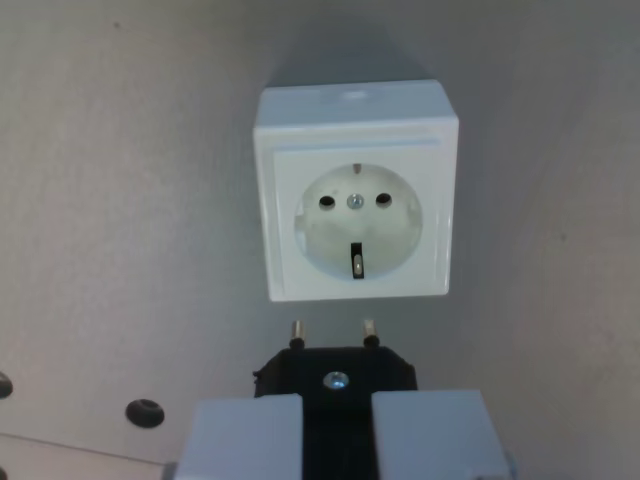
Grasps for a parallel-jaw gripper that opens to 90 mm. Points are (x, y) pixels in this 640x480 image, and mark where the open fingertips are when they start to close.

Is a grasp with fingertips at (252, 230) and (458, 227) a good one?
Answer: Yes

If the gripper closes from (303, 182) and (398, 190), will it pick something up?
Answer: No

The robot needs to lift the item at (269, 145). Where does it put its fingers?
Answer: [[236, 189], [470, 179]]

